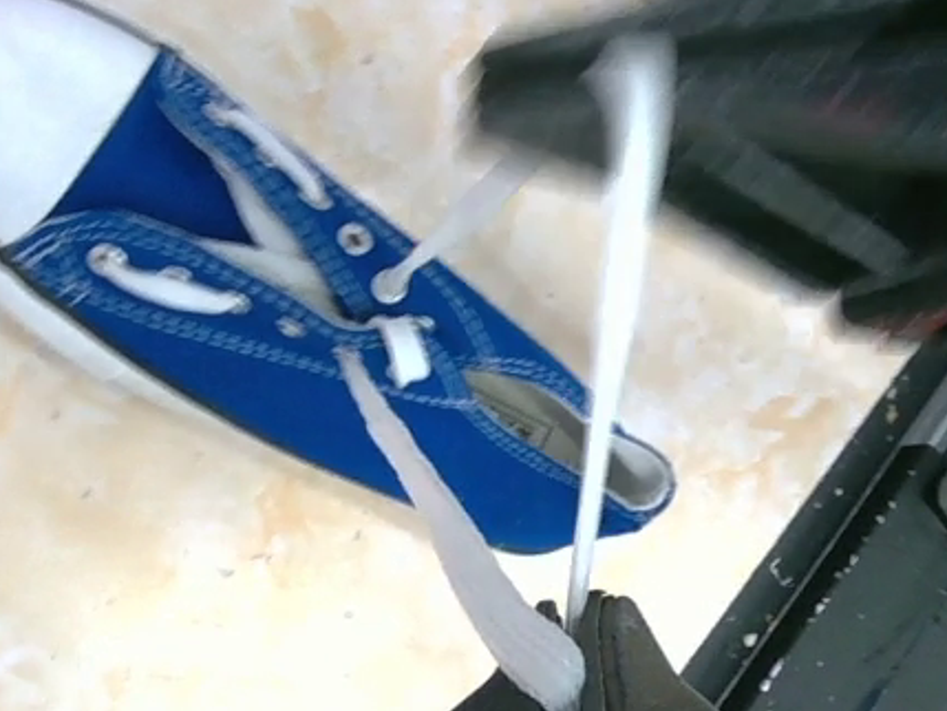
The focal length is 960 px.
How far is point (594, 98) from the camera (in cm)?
14.7
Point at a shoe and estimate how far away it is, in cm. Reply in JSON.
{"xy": [160, 235], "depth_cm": 26.3}
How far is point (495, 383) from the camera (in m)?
0.303
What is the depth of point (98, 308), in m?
0.267
